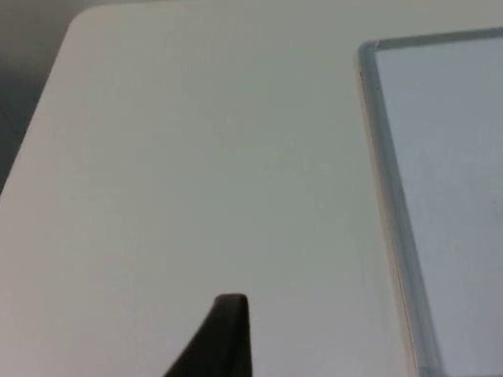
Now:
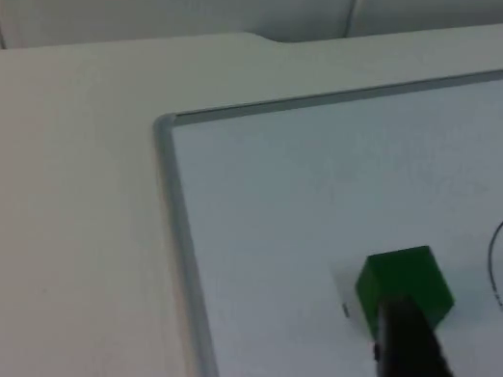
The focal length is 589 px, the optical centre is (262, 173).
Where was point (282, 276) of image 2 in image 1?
[476, 171]
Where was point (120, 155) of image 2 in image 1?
[328, 72]
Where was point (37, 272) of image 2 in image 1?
[259, 152]
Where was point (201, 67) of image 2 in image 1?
[404, 5]
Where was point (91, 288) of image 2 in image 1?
[302, 167]
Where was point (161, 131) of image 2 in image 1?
[365, 55]
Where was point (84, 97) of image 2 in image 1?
[299, 29]
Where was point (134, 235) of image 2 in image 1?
[339, 132]
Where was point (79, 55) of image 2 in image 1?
out of view
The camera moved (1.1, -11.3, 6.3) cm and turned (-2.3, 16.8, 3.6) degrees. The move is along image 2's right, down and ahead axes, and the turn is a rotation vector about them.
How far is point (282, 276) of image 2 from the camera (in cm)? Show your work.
Same point in image 1: (476, 171)
Lens distortion: small
Corrected for the turn = (476, 171) rotated by (2.3, -16.8, -3.6) degrees = (294, 141)
Parallax in y = 141 - 276 = -135 px
Pixels from centre = 141 - 173 = -32 px
Depth = (focal length × move down - pixels from centre × move ahead) / parallax = (589 × (-11.3) - (-32) × 6.3) / (-135) = (-6655.7 - (-201.6)) / (-135) = -6454.1 / (-135) = 47.8 cm
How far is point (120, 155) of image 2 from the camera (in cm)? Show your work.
Same point in image 1: (328, 72)
Lens distortion: small
Corrected for the turn = (328, 72) rotated by (2.3, -16.8, -3.6) degrees = (146, 47)
Parallax in y = 47 - 155 = -108 px
Pixels from centre = 47 - 173 = -126 px
Depth = (focal length × move down - pixels from centre × move ahead) / parallax = (589 × (-11.3) - (-126) × 6.3) / (-108) = (-6655.7 - (-793.8)) / (-108) = -5861.9 / (-108) = 54.3 cm
